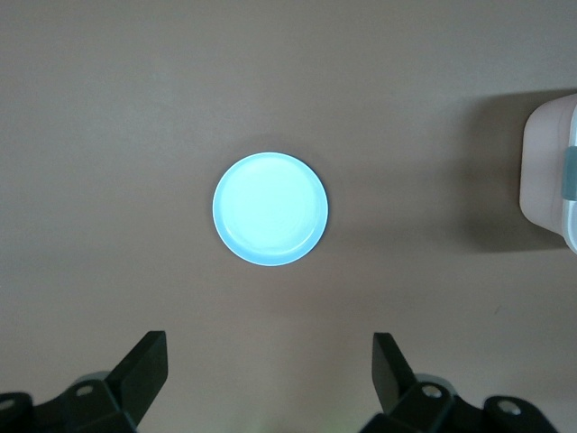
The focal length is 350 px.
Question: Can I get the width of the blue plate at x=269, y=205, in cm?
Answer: 18.5

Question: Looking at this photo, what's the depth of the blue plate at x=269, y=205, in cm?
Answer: 57.8

